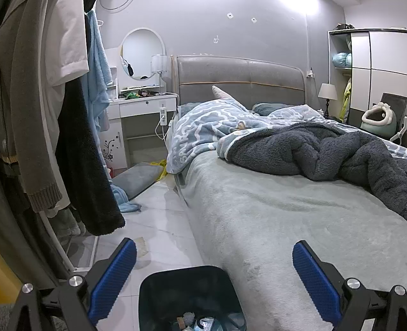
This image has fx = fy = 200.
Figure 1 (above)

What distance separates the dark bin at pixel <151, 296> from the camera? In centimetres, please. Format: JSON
{"value_cm": 40.4}
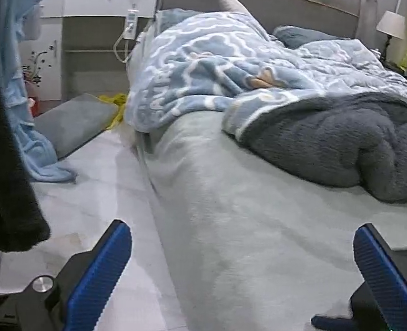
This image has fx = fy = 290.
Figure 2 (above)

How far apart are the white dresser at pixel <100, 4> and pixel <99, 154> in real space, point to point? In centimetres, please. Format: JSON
{"value_cm": 72.0}
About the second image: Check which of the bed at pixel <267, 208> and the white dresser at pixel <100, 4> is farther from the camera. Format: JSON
{"value": "white dresser"}
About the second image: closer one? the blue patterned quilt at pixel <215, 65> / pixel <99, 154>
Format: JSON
{"value": "blue patterned quilt at pixel <215, 65>"}
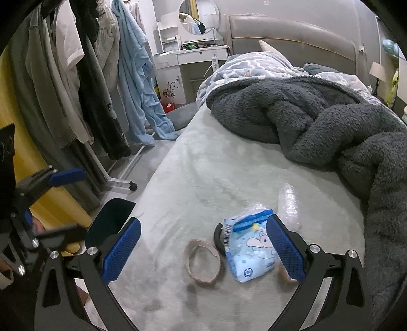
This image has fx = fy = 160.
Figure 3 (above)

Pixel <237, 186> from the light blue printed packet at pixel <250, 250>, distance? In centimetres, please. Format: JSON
{"value_cm": 11.8}
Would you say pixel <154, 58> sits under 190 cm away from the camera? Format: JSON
{"value": true}
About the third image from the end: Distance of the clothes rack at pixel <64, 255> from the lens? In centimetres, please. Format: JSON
{"value_cm": 58.1}
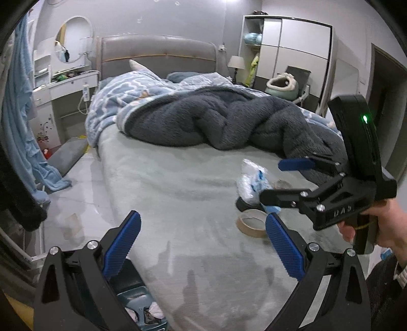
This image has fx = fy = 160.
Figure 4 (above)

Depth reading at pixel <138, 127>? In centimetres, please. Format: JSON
{"value_cm": 40.1}
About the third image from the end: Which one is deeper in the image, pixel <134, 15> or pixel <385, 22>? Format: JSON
{"value": "pixel <385, 22>"}
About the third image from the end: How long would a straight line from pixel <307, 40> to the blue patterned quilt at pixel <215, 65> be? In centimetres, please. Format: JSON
{"value_cm": 112.8}
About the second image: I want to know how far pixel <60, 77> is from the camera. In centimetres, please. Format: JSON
{"value_cm": 136.0}
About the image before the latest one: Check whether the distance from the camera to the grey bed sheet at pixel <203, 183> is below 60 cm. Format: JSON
{"value": true}
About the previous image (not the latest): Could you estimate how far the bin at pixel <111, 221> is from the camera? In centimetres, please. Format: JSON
{"value_cm": 48.5}
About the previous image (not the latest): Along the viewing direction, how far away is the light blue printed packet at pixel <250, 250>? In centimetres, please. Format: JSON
{"value_cm": 14.5}
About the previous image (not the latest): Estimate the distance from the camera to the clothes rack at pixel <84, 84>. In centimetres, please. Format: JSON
{"value_cm": 41.1}
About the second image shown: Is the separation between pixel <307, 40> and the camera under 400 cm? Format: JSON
{"value": true}
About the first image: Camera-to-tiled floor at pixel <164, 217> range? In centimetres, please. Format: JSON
{"value_cm": 111.1}
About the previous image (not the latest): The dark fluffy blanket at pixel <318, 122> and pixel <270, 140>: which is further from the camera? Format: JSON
{"value": "pixel <270, 140>"}
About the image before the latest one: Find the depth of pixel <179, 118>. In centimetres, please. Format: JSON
{"value_cm": 132.9}
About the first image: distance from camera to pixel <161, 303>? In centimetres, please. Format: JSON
{"value_cm": 43.9}
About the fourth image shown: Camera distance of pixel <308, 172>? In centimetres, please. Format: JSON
{"value_cm": 35.1}
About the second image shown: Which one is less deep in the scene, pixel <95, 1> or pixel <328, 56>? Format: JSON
{"value": "pixel <95, 1>"}
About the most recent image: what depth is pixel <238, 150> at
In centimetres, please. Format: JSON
{"value_cm": 43.2}
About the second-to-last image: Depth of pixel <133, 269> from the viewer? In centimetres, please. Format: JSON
{"value_cm": 16.6}
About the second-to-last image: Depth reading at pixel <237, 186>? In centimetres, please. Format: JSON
{"value_cm": 24.7}
